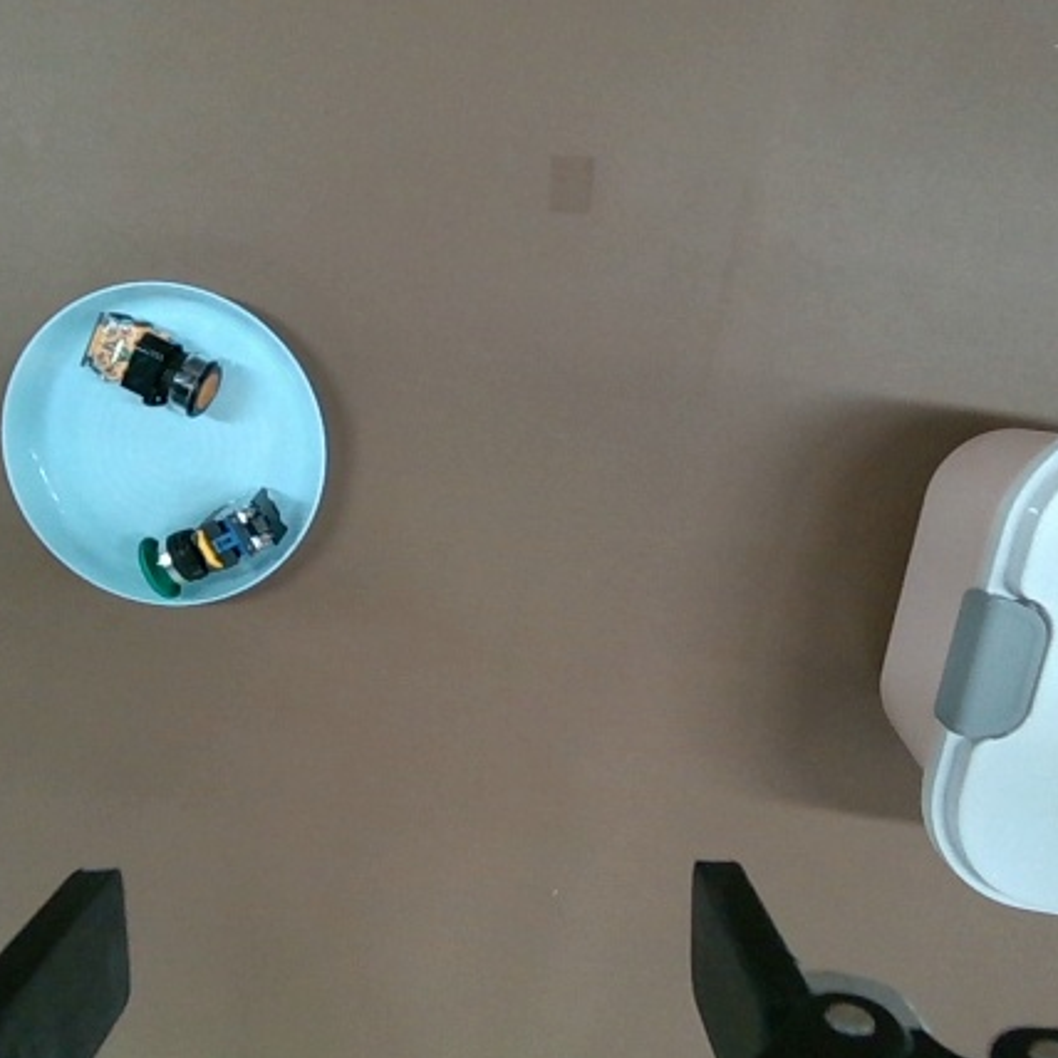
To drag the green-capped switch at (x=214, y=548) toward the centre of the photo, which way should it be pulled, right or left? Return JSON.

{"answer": "right"}

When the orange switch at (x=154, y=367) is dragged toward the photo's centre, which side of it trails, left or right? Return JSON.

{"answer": "left"}

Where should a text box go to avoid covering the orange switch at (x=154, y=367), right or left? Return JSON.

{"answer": "right"}

